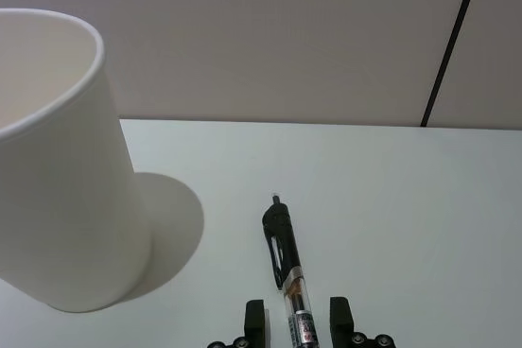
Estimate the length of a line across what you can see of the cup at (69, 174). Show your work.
True size ~ 13.2 cm
Edges: (69, 16), (69, 310)
Size in the image = 310 - 16 = 294 px
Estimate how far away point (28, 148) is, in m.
0.11
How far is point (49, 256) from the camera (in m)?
0.14
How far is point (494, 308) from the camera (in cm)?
19.3
